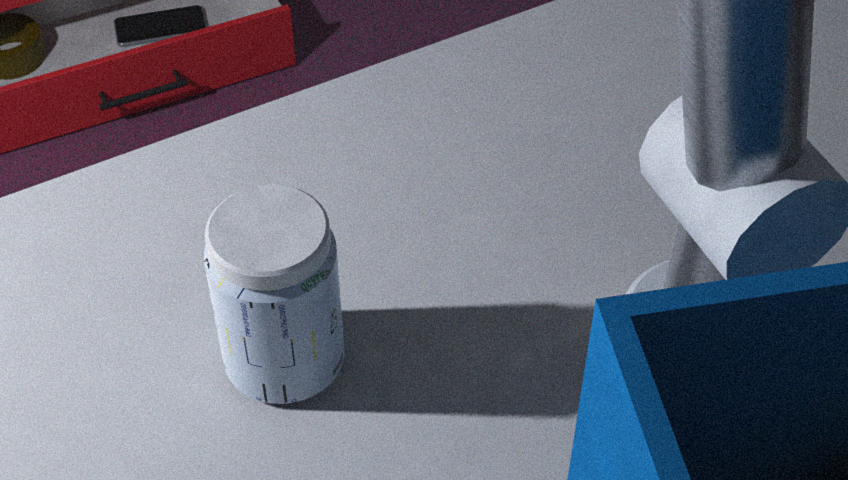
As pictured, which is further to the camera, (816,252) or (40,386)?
(40,386)

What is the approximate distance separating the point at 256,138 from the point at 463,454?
0.293 meters

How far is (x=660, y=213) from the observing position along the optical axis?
0.863 metres

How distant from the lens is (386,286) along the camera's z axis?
0.821 metres

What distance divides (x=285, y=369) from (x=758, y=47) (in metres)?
0.321

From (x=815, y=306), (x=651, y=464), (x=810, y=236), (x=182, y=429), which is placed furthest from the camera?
(x=182, y=429)

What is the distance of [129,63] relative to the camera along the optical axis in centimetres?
196.2

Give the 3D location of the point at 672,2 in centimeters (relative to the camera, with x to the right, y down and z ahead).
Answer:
(19.3, -18.4, 101.1)

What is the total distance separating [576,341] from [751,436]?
192 millimetres

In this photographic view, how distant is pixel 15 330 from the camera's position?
31.42 inches

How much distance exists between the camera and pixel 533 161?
2.937 ft

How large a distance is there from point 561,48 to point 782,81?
408 mm

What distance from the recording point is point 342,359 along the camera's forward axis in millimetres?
772

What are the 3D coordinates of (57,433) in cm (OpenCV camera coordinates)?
(-21.1, 11.1, 74.9)

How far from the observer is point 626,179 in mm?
884

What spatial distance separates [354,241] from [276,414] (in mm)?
140

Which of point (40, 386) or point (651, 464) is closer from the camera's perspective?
point (651, 464)

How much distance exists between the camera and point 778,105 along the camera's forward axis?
58.8cm

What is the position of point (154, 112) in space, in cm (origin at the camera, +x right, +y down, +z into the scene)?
(-42.3, -20.0, 204.4)

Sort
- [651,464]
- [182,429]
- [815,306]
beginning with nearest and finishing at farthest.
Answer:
[651,464] < [815,306] < [182,429]

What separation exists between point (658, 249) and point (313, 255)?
26.3 cm

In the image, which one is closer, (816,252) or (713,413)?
(713,413)

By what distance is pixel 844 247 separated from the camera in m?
0.843
